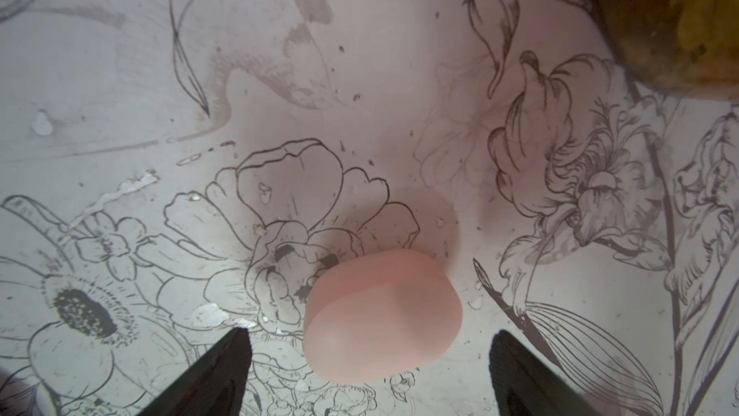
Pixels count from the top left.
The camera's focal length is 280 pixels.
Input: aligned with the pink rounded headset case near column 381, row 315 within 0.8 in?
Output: yes
